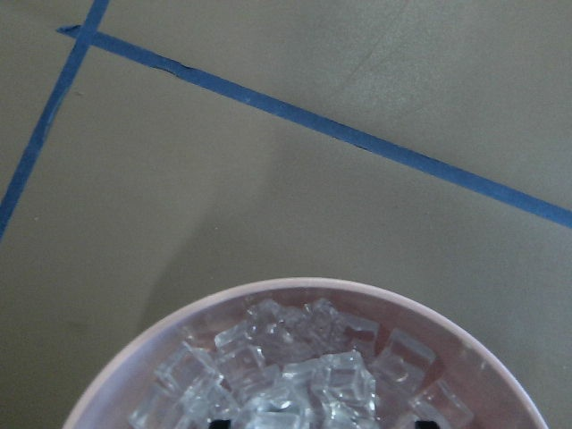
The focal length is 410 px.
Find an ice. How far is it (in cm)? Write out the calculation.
Pixel: (402, 364)
Endpoints: (383, 349), (424, 375)
Size in the image = √((424 - 383)² + (375 - 349)²) = 49 px
Real size ≈ 2.2 cm
Distance from the camera = focal length · real size / size in the image = 410 · 2.2 / 49 = 18.4 cm
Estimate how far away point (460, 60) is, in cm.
26.6
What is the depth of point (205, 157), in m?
0.261
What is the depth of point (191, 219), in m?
0.258
